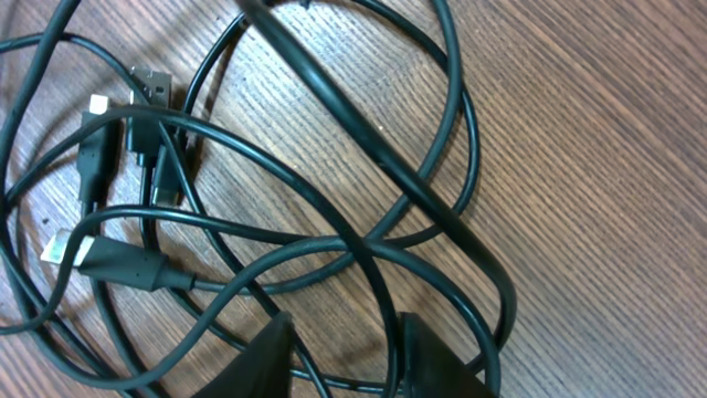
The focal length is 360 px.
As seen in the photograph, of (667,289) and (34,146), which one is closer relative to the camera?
(667,289)

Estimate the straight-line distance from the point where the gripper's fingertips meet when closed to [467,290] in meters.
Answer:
0.049

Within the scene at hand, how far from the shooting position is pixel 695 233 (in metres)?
0.111

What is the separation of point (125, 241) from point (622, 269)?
0.178 m

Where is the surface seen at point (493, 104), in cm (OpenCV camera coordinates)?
(4.7, -3.1, 11.8)

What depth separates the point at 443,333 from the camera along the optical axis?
123mm

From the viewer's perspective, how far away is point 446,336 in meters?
0.123

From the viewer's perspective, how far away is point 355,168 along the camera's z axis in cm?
12.5

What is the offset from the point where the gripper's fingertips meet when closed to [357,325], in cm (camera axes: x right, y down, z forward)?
(0.3, 1.1, 3.3)

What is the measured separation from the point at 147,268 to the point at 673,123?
7.20 inches

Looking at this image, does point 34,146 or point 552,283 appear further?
point 34,146

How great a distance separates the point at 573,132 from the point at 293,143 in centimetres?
9.4

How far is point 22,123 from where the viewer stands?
143 millimetres

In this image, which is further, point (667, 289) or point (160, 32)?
point (160, 32)

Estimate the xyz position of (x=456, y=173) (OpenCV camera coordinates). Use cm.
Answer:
(3.6, -0.8, 12.1)

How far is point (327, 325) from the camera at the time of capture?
0.423 feet

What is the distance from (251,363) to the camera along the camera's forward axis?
0.065 metres

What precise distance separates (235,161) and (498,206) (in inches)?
3.69

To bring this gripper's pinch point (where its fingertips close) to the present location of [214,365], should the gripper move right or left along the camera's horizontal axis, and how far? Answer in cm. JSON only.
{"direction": "left", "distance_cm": 5.1}

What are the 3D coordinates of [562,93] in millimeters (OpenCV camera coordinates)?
(69, -34, 115)

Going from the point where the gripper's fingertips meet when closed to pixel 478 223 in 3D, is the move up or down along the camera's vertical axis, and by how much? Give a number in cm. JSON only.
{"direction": "up", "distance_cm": 2.6}

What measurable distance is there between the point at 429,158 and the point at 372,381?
0.081 metres

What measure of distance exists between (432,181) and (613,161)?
0.057 m

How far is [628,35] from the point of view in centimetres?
11.2

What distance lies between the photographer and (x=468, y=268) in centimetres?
12.1
